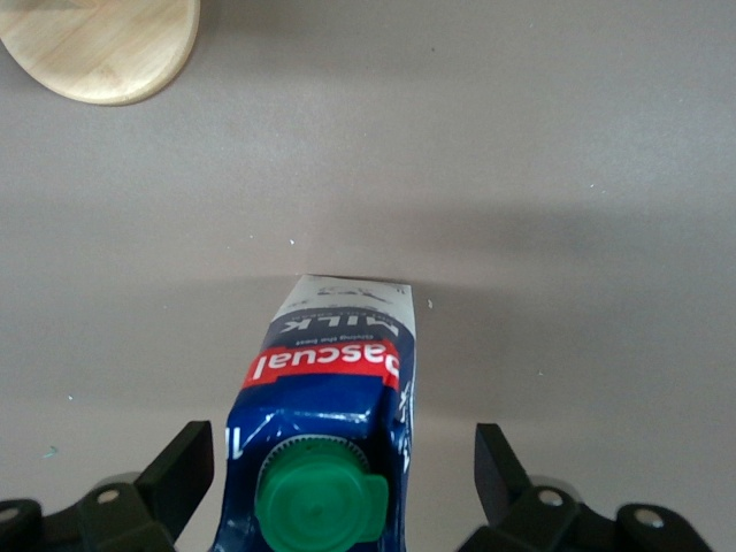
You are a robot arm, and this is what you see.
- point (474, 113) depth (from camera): 28.0 cm.
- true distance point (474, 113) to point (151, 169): 21.3 cm.
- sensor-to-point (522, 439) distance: 33.0 cm.
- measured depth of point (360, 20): 26.9 cm.
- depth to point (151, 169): 29.1 cm.
